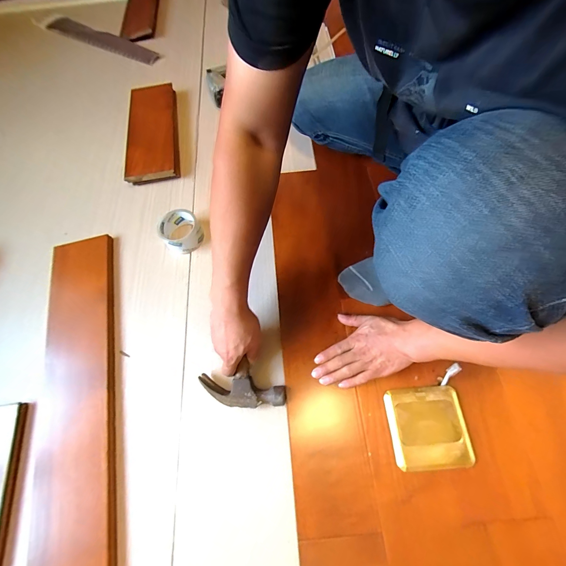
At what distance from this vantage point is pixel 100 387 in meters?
0.558

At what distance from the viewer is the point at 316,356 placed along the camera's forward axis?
523 mm

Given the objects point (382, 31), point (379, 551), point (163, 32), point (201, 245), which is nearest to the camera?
point (382, 31)

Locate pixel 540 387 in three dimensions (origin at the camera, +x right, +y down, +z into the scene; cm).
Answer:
(44.2, 18.0, 48.6)

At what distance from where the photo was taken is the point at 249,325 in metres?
0.452

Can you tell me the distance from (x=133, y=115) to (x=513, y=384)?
112.3cm

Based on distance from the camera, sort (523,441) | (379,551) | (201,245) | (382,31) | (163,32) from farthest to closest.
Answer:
1. (163,32)
2. (201,245)
3. (523,441)
4. (379,551)
5. (382,31)

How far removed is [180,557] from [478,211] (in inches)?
23.85

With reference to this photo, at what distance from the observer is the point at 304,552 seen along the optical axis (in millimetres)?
411

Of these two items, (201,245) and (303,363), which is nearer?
(303,363)

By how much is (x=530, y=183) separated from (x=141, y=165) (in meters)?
0.830

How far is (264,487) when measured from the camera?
473 mm

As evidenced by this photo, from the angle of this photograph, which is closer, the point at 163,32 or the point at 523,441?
the point at 523,441

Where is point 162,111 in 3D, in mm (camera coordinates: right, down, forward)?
(-375, -532, 880)

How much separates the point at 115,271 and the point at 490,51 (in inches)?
27.48

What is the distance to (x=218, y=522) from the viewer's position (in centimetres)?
45.8

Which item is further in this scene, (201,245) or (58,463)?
(201,245)

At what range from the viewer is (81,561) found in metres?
0.442

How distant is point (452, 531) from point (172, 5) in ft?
6.368

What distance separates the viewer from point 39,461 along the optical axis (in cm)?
48.9

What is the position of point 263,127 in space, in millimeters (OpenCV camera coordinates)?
(-24, -193, 351)

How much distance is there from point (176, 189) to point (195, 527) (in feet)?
2.342

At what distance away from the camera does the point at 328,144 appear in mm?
722
